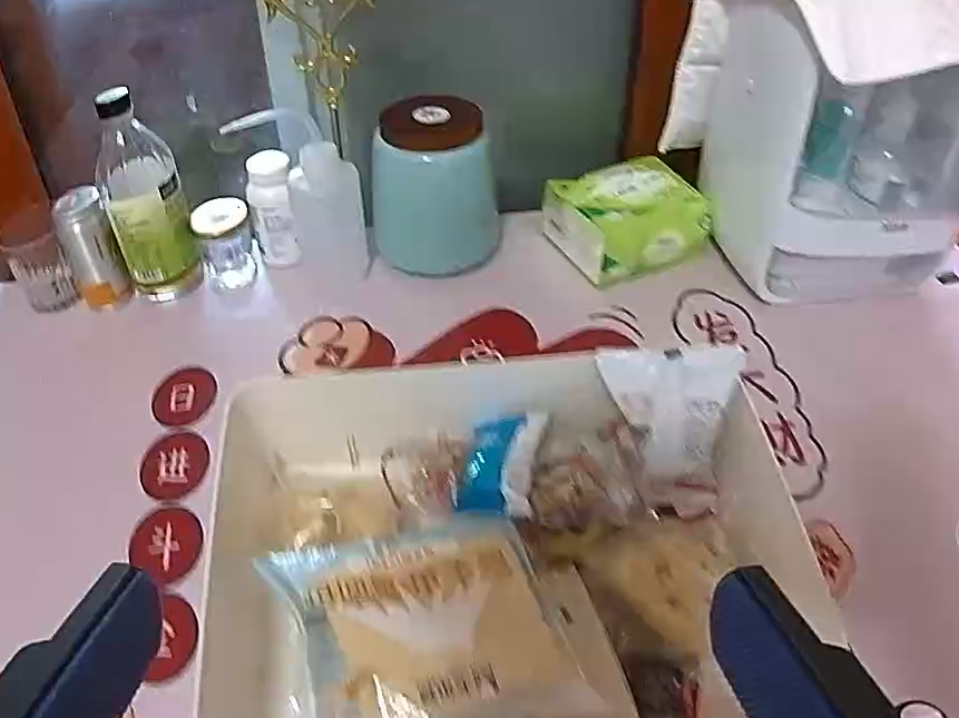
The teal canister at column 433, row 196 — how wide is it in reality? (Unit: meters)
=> 0.104 meters
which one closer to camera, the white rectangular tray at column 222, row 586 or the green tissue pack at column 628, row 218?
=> the white rectangular tray
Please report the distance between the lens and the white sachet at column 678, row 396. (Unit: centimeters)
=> 38.4 centimeters
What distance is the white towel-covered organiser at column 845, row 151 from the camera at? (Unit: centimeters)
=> 46.0 centimeters
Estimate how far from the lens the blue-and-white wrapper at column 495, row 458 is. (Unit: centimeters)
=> 40.0 centimeters
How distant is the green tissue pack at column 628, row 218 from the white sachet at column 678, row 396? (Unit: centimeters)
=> 22.7 centimeters
